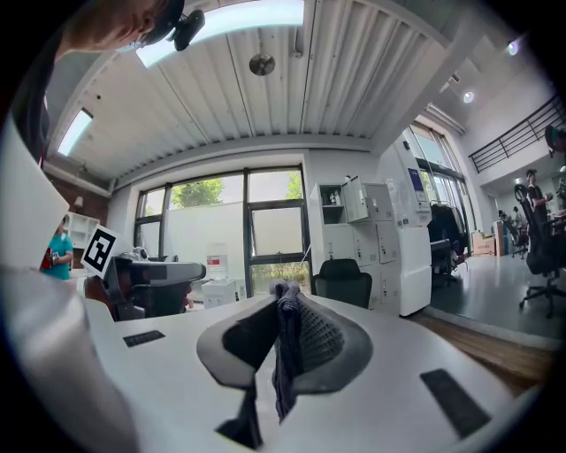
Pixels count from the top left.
> How far is the point at x=274, y=164 from me, looking through this camera in meters?
2.18
> What is the true 3D distance from the point at x=235, y=172 to the cloth at x=284, y=341 in meters?
2.56
> Is the camera more than 2 m away from the point at x=402, y=294?
no
> how far away is the point at x=291, y=243 from the camera in this shot
In meters, please.
2.15
> Of the cloth at x=284, y=341 and the point at x=231, y=179, which lies nearer to the camera?
cloth at x=284, y=341
> I'd like the distance from the camera to the point at x=235, y=172. In meters, please.
2.22
> The point at x=310, y=116: less than 4 m from camera?
yes
